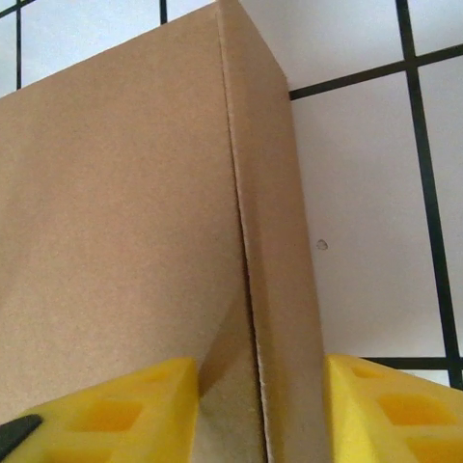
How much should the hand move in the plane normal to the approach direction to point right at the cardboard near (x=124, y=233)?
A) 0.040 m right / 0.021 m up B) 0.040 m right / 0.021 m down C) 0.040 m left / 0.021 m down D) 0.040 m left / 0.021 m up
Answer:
D) 0.040 m left / 0.021 m up
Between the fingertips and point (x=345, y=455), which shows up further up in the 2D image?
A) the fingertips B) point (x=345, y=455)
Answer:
A) the fingertips
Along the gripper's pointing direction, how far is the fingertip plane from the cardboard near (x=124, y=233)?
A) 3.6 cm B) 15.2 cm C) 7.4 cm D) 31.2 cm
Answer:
A) 3.6 cm
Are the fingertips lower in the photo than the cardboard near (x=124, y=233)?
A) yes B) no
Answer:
A) yes
